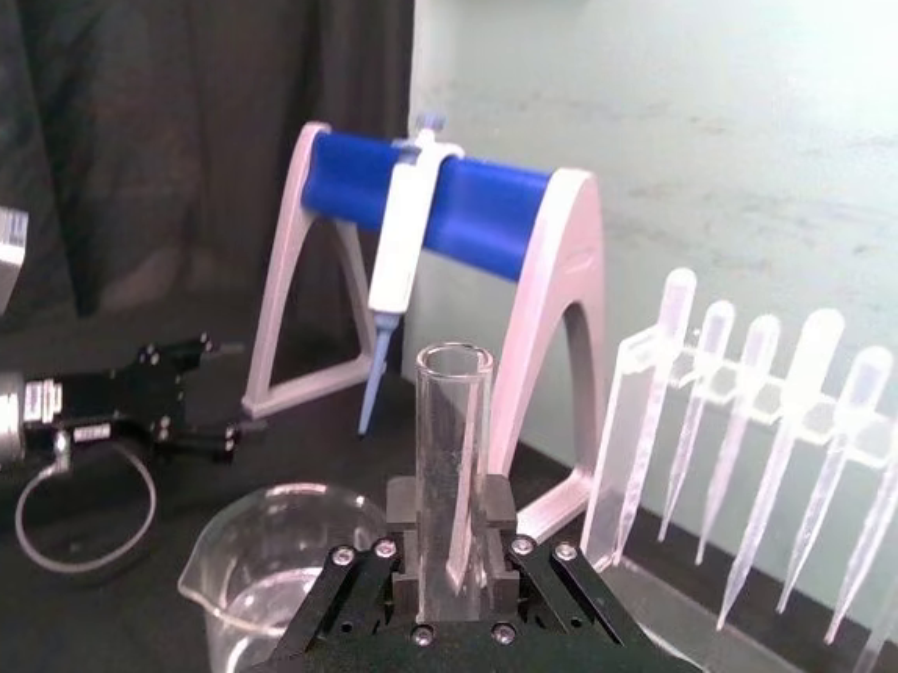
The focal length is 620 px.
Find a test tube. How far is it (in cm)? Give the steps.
Location: (445, 470)
Endpoints: (416, 482), (482, 482)
Size in the image = 482 − 416 = 66 px
True size ≈ 1.5 cm
Distance from the camera = focal length × true size / size in the image = 620 × 1.5 / 66 = 14.1 cm
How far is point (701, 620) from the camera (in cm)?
39.4
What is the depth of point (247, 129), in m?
0.852
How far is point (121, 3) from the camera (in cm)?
71.4
